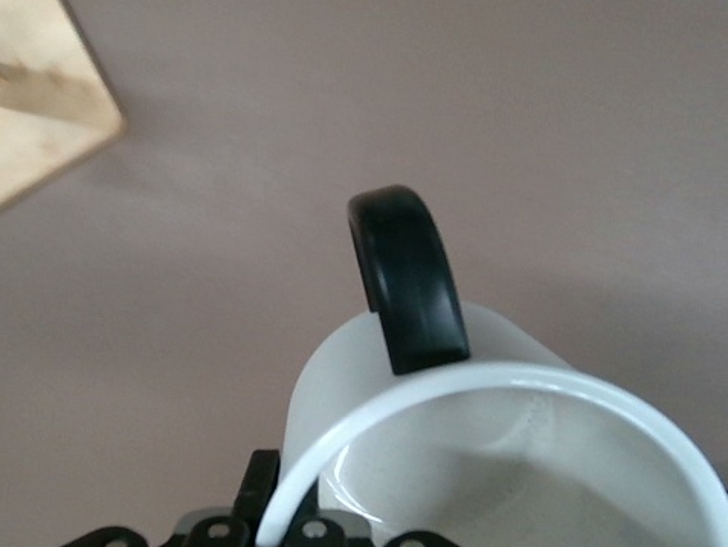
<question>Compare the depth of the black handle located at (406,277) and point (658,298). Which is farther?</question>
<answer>Point (658,298)</answer>
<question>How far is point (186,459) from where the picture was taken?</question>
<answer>467mm</answer>
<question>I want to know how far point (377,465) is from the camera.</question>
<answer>186mm</answer>
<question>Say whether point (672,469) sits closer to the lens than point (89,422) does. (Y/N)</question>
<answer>Y</answer>
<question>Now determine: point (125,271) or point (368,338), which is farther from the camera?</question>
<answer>Point (125,271)</answer>
